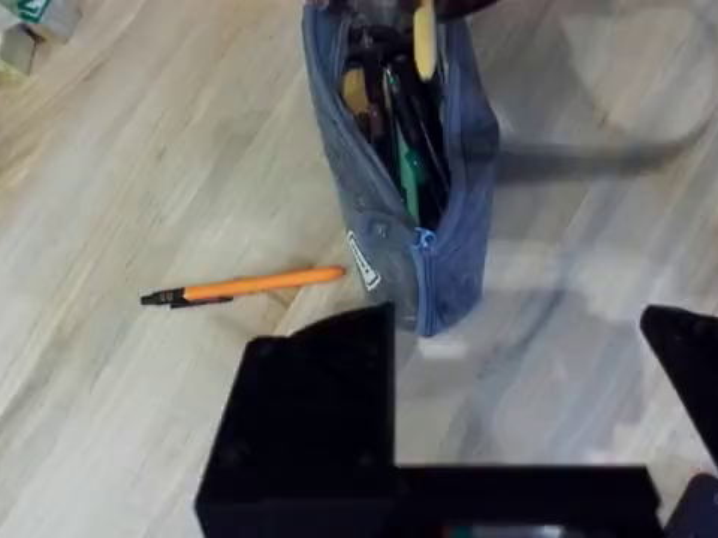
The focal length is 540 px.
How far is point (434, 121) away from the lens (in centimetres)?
35.7

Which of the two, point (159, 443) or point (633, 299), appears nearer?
point (633, 299)

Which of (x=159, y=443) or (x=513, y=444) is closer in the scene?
(x=513, y=444)

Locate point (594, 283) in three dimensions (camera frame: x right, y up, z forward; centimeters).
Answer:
(16.2, -1.0, 36.4)

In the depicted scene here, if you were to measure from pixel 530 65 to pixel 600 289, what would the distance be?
0.170 meters

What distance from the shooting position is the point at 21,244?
42.6 cm

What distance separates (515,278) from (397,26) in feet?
0.634

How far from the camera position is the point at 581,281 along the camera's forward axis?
365 mm

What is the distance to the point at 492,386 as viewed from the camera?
36.4cm

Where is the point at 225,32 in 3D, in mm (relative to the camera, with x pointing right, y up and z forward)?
(-101, 181, 426)

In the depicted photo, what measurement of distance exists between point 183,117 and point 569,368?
1.096ft

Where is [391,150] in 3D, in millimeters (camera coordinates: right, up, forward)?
(22, 79, 360)

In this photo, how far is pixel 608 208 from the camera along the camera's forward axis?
1.210 feet

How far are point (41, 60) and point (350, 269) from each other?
0.973ft

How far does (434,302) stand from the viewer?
1.065ft

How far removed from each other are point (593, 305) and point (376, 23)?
0.805 ft

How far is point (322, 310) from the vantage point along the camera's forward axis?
1.270 ft

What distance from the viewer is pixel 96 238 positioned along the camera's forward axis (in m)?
0.418

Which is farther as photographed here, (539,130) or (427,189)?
(539,130)

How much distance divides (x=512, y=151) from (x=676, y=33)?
0.146 meters

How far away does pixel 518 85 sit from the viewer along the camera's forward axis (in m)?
0.389
